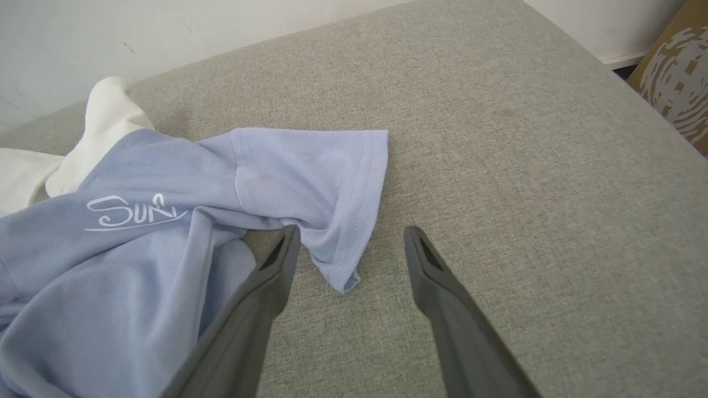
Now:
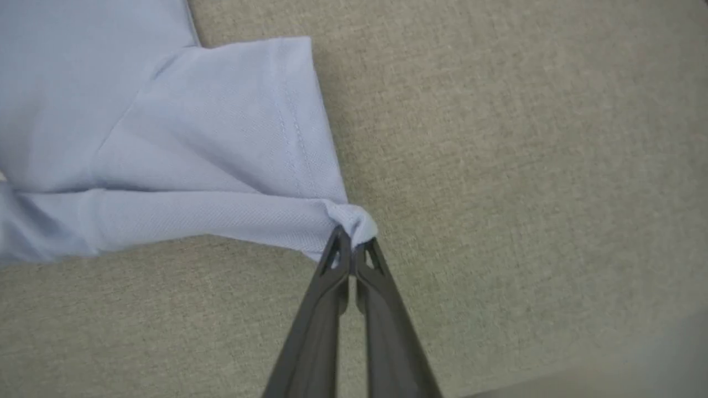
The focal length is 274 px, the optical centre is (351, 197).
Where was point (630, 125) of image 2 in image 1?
[656, 274]
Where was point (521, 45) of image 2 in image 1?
[544, 204]
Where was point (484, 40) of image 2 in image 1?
[511, 200]
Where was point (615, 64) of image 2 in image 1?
[631, 219]
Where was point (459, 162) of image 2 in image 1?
[504, 309]
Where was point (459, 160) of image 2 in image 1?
[503, 307]
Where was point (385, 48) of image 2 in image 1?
[429, 206]
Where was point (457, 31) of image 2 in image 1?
[487, 193]
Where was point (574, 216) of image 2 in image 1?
[622, 366]
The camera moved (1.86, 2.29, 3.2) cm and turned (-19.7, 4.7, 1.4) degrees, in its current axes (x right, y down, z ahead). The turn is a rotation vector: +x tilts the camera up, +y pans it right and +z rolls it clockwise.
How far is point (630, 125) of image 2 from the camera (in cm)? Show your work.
Same point in image 1: (656, 274)
Lens distortion: too large to triangulate
Depth by eye ≈ 13.5 cm
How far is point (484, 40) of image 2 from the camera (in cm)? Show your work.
Same point in image 1: (511, 200)
Lens distortion: small
With the camera's turn undone = (511, 200) rotated by (19.7, -4.7, -1.4) degrees = (489, 100)
Disparity in y = 100 − 40 = 60 px
Pixels from centre = 100 − 197 = -97 px
Depth = (focal length × move down − pixels from centre × move ahead) ÷ disparity = (274 × 2.29 − (-97) × 3.2) ÷ 60 = (627.46 − (-310.4)) ÷ 60 = 937.86 ÷ 60 = 15.6 cm
